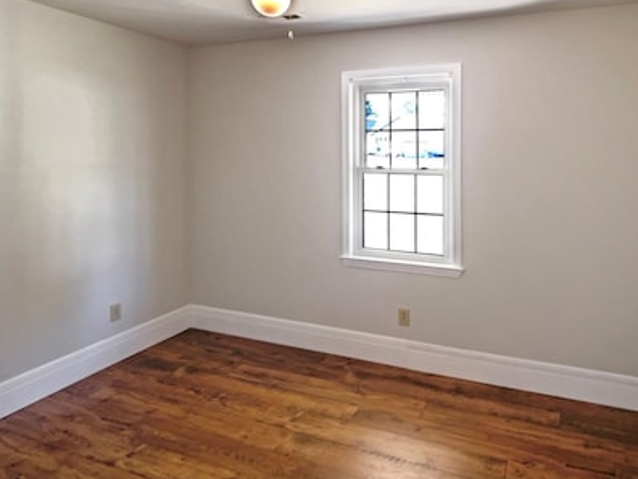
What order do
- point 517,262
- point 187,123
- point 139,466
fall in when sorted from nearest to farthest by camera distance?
point 139,466, point 517,262, point 187,123

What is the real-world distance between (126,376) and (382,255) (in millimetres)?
1993

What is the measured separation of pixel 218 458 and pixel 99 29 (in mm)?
2891

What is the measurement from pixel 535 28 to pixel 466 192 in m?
1.08

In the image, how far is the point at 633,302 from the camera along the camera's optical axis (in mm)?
2706

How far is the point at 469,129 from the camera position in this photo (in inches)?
123

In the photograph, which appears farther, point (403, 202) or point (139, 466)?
point (403, 202)

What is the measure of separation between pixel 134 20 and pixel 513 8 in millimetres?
2460

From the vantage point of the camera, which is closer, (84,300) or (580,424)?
(580,424)

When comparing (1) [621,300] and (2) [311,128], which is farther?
(2) [311,128]

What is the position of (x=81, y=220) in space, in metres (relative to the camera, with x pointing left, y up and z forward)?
(1.59, 0.13, 3.51)

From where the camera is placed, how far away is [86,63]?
345 centimetres

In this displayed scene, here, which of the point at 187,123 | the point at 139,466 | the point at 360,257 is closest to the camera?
the point at 139,466

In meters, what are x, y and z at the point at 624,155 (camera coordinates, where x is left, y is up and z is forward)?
(-1.80, 0.49, 2.68)

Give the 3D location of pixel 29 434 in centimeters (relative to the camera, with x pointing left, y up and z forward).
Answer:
(155, -107, 281)

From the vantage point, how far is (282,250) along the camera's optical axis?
3.95 meters

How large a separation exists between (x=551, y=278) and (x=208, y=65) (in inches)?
124

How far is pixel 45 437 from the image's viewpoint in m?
2.77

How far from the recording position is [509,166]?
9.90 feet

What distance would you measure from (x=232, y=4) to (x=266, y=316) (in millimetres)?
2307

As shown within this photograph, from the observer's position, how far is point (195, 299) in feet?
14.5

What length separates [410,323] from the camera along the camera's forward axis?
3.45m

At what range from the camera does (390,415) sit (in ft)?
9.26
